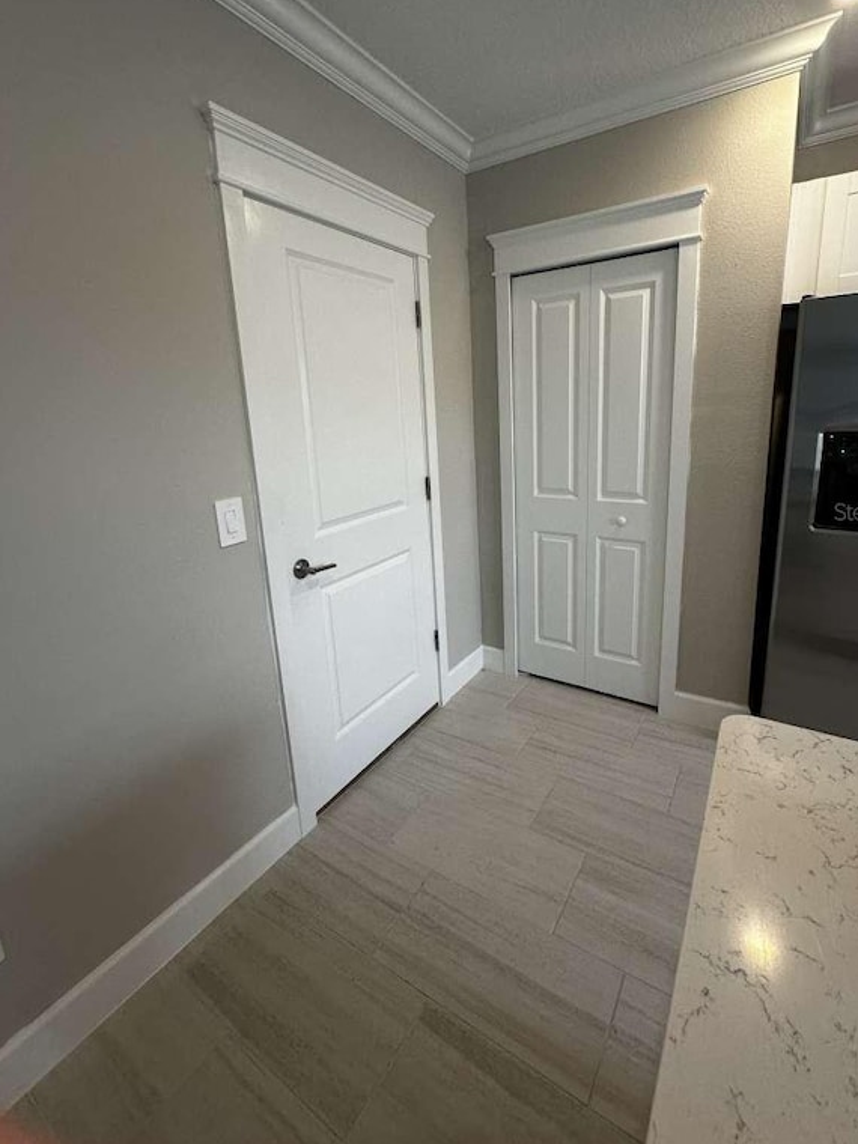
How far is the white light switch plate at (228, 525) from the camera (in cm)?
143.5
